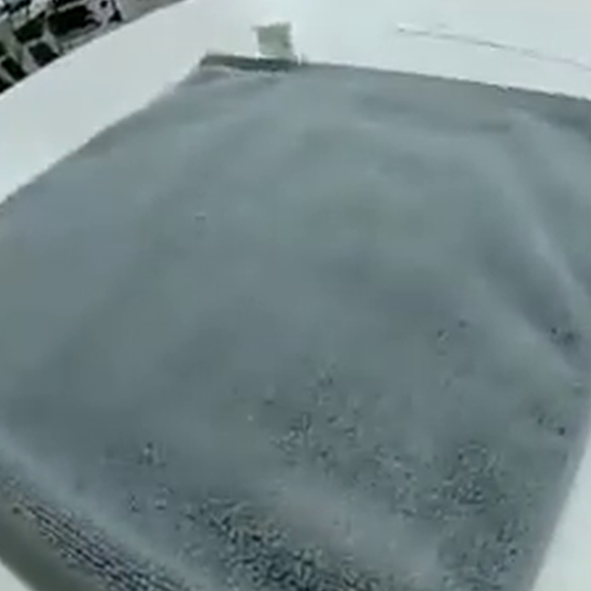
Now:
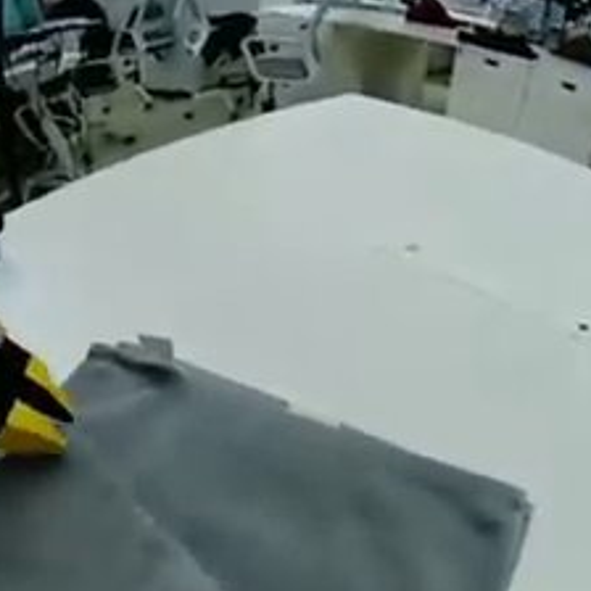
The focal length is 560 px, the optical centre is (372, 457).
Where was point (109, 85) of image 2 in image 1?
[89, 25]
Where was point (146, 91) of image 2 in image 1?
hidden
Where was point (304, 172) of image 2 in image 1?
[307, 0]
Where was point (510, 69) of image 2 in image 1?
out of view
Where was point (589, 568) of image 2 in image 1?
out of view
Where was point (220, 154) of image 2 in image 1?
[213, 6]
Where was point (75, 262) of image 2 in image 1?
[64, 106]
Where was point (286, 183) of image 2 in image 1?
[289, 8]
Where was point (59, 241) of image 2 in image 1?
[46, 100]
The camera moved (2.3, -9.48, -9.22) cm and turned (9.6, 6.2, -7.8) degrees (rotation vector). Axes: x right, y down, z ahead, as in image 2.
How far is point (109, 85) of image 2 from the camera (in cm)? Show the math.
In image 1: (89, 25)
Lens distortion: too large to triangulate
Estimated depth ~ 239.2 cm
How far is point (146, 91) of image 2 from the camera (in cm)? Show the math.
In image 1: hidden, so can't triangulate
Estimated depth ~ 310.0 cm
